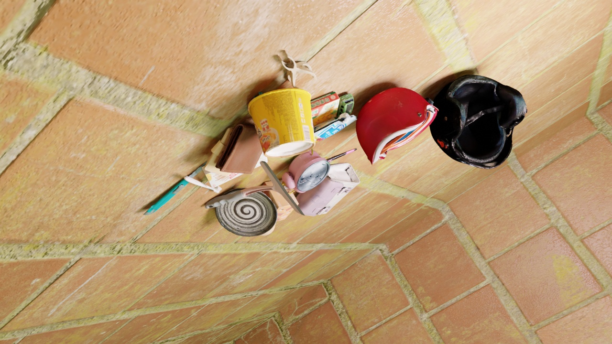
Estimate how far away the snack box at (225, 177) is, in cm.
107.5
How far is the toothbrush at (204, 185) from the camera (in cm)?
108.6
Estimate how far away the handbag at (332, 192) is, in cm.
144.6
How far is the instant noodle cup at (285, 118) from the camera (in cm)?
91.1
